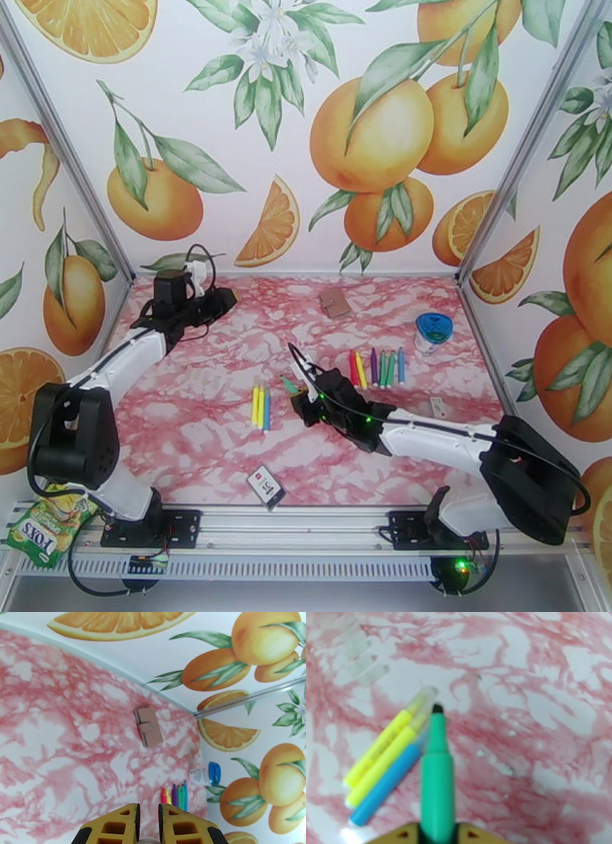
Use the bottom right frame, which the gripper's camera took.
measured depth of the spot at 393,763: 7.5 in.
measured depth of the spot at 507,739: 8.0 in.
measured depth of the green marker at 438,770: 3.4 in.
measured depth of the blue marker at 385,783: 7.1 in.
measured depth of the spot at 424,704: 8.6 in.
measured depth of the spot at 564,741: 7.8 in.
